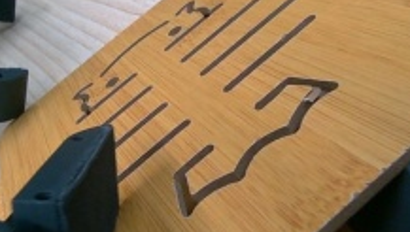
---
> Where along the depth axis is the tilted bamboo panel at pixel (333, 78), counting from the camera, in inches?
4.2 inches
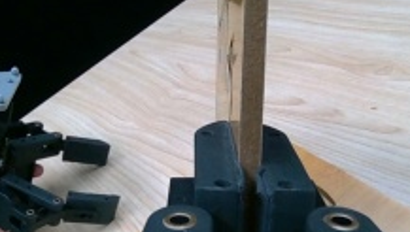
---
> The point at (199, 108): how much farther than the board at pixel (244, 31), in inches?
12.2 inches
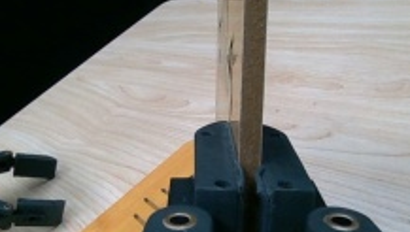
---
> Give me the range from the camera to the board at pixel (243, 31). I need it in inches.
3.2 inches
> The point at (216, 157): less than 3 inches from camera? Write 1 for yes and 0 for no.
0
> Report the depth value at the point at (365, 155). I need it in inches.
11.3 inches
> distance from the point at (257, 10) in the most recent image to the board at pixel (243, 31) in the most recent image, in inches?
0.2 inches
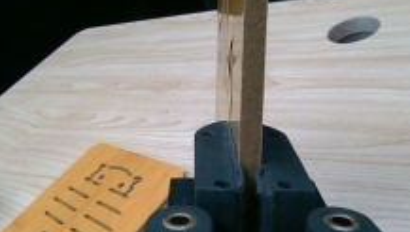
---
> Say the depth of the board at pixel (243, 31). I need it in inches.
3.1 inches
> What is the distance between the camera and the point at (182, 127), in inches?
15.5 inches
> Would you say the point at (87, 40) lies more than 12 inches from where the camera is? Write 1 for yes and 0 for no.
1
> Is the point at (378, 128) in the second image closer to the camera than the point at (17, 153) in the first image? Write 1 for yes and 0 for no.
0
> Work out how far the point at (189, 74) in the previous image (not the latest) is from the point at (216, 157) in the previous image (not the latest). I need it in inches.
15.3 inches
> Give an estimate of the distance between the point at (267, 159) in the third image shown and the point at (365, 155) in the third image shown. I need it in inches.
8.6 inches
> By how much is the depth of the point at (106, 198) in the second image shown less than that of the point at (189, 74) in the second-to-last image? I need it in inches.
6.9 inches
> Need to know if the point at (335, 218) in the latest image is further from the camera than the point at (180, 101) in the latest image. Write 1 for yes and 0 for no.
0
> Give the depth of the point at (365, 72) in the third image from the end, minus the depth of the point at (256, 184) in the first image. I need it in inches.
10.0 inches
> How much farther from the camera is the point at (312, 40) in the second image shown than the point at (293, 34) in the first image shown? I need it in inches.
11.6 inches
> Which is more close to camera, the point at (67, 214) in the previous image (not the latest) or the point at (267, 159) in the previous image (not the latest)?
The point at (267, 159) in the previous image (not the latest)
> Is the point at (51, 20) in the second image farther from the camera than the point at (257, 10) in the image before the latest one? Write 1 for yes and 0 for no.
1
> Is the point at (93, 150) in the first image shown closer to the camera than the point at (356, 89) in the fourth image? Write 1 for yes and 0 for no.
1
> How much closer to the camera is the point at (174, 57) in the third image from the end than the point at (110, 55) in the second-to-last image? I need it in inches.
4.8 inches
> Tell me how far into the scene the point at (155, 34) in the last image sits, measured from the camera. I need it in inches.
24.0 inches
